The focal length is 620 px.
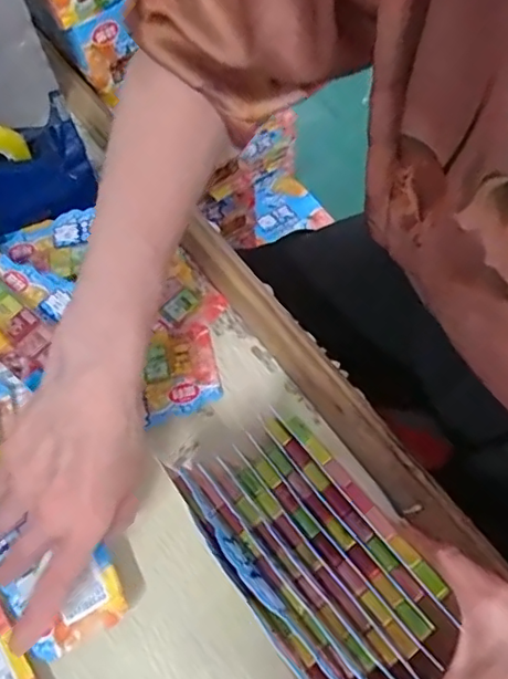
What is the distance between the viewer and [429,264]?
1.078ft

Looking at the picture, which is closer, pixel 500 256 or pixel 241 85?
pixel 500 256

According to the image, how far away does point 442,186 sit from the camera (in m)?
0.287

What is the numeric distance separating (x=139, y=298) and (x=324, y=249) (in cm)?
26.6

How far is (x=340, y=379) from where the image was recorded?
1.380ft

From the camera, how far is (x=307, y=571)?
0.330 metres

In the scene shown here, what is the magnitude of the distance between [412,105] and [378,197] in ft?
0.259

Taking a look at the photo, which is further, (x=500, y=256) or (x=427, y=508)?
(x=427, y=508)

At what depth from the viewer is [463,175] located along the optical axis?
10.60 inches

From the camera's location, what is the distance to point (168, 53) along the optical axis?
331 millimetres

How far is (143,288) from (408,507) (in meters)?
0.200

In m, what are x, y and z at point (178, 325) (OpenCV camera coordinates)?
(-0.056, -0.010, 0.450)

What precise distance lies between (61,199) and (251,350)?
20.3 cm

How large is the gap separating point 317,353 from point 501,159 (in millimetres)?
208

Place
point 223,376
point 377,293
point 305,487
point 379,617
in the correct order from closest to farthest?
1. point 379,617
2. point 305,487
3. point 223,376
4. point 377,293

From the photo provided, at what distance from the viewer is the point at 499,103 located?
0.774 ft

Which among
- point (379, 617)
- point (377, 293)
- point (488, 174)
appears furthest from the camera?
point (377, 293)

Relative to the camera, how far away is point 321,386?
0.420m

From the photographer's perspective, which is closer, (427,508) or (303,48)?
(303,48)

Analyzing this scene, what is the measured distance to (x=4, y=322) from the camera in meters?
0.418

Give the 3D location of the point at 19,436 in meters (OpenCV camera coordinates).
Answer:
(-0.126, 0.051, 0.324)

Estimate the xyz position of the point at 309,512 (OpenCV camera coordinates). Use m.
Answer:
(0.029, 0.093, 0.346)

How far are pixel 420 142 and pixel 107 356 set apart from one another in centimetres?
18.6
